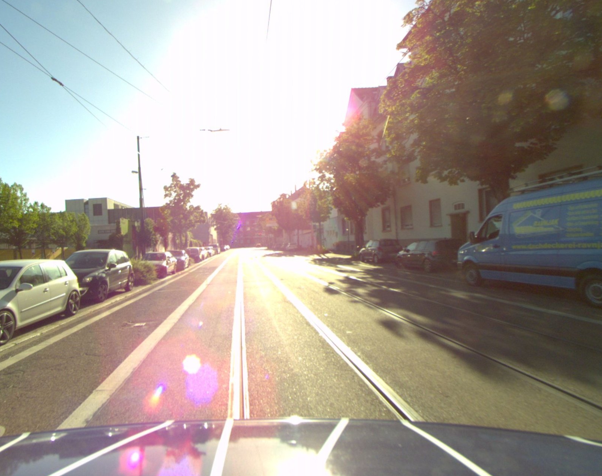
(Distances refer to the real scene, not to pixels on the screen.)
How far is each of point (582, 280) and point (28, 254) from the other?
171 feet

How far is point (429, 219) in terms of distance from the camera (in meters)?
23.6

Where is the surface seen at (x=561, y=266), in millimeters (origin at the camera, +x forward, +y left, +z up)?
(8662, -5398, -644)

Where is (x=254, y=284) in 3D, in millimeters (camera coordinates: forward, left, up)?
(12990, 1915, -1814)

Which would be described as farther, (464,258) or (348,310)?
(464,258)

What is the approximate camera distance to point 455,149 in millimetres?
12698

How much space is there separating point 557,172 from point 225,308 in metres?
13.7

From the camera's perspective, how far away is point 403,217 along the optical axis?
2731 centimetres

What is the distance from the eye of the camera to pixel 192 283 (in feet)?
48.4

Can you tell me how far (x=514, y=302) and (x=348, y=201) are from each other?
18.4 meters

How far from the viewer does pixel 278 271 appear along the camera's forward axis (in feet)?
59.9

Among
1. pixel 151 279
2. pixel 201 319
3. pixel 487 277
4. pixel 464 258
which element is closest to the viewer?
pixel 201 319

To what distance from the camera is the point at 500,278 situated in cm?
1046

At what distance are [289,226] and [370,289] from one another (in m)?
54.6

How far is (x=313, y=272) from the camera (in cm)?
1734

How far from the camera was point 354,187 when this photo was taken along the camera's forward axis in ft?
79.9

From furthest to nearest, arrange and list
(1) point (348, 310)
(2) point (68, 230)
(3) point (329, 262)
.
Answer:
(2) point (68, 230), (3) point (329, 262), (1) point (348, 310)

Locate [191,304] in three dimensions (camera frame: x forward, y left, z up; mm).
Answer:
(9296, 3210, -1922)

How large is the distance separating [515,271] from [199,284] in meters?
10.9

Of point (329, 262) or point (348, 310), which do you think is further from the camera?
point (329, 262)

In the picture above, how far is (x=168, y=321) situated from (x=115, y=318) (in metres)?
1.66

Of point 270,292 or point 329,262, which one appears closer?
point 270,292

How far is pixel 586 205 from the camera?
27.2 ft
